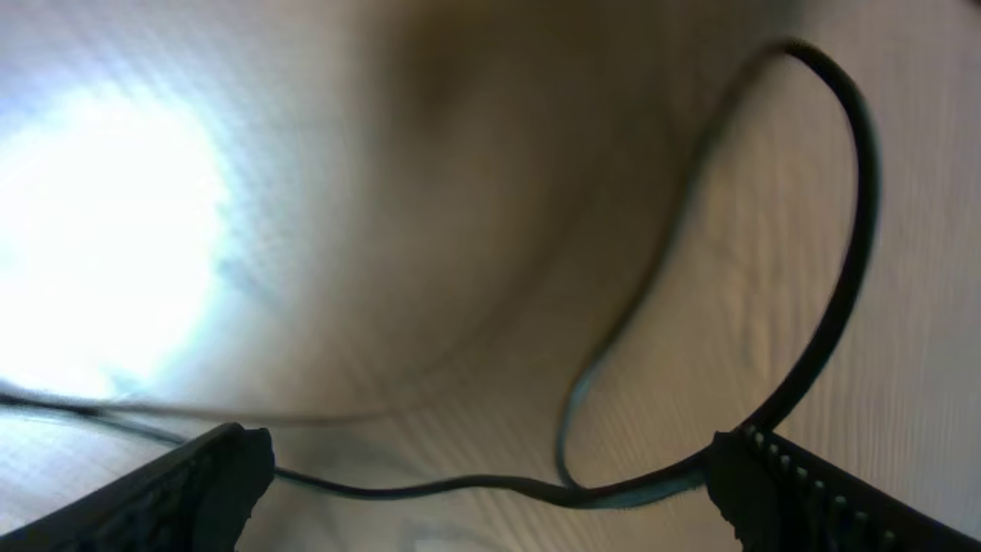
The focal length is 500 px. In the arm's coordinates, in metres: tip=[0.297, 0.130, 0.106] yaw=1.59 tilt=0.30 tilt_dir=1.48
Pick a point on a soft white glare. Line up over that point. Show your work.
Soft white glare: at (111, 175)
Where the gripper would land: (402, 225)
Error right in the picture ≈ -0.092 m
Error up in the picture ≈ 0.027 m
Picture right, in the arm's axes = (cos(yaw), sin(yaw)) = (cos(1.59), sin(1.59)) = (-0.019, 1.000)
Picture up, in the arm's axes = (-sin(yaw), cos(yaw)) = (-1.000, -0.019)
Move = error right · picture right + error up · picture up = -0.092 · (-0.019, 1.000) + 0.027 · (-1.000, -0.019) = (-0.025, -0.093) m
Goal = tip + move = (0.297, 0.130) + (-0.025, -0.093) = (0.272, 0.037) m
Length of the move = √((-0.025)² + (-0.093)²) = 0.096 m
Lined up before the move (within 0.02 m)? 0.096 ≥ 0.02, so no
